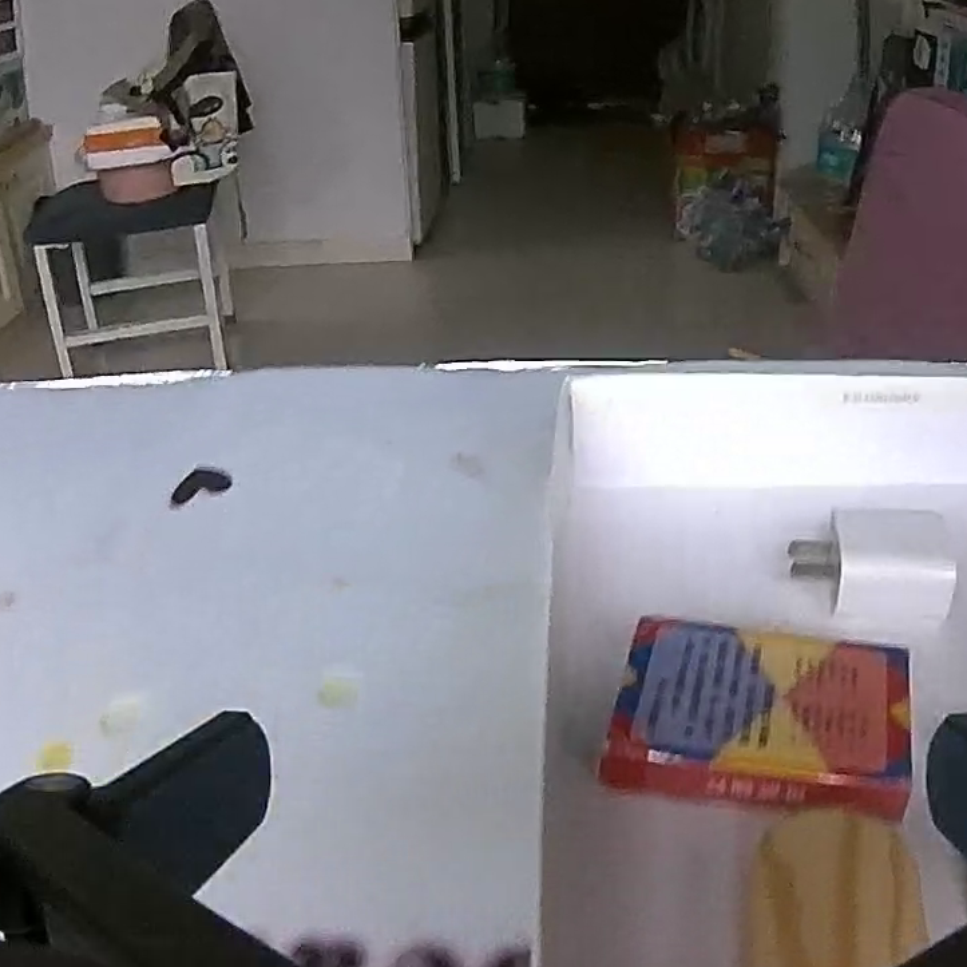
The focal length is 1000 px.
Q1. Making a two-panel strip of the white charger located at <886, 561> and the stool located at <76, 216> arranged as they are in the photo, which panel goes on the left, the white charger located at <886, 561> or the stool located at <76, 216>?
A1. The stool

Q2. Suppose the frame gets spun around a half turn. Would the stool located at <76, 216> then be to the left or right of the white charger located at <886, 561>?
A2. Right

